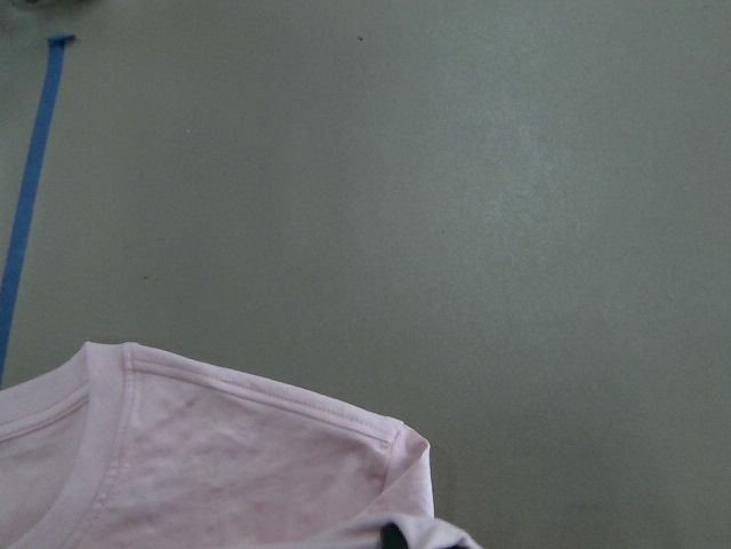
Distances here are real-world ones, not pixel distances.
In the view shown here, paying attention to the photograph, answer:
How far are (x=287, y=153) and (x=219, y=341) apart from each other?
0.346 ft

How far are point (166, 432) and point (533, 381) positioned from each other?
0.167m

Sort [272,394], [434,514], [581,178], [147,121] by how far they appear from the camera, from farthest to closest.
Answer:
[147,121] → [581,178] → [272,394] → [434,514]

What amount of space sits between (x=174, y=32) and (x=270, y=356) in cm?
21.0

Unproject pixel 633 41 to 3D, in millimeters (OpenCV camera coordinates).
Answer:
(146, -127, 289)

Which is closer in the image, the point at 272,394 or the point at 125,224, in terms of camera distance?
the point at 272,394

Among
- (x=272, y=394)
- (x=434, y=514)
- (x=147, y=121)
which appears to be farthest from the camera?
(x=147, y=121)

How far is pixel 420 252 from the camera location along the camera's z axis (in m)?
0.259

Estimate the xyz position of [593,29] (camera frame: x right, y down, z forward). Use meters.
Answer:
(0.126, -0.136, 0.294)

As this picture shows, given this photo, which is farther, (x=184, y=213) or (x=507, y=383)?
(x=184, y=213)

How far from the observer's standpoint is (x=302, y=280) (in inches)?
10.20

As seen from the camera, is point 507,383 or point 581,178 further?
point 581,178

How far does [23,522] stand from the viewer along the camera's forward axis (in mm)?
233

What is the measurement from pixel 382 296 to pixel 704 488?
0.512 ft

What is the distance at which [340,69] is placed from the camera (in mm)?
301

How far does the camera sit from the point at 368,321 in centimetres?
24.9

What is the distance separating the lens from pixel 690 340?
234mm

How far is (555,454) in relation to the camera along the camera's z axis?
0.735 feet

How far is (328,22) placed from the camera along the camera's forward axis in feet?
1.025

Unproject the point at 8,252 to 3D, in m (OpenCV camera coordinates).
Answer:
(-0.190, -0.011, 0.280)

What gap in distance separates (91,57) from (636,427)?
0.355 m

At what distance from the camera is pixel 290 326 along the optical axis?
252mm

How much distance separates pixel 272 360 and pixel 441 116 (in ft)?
0.511
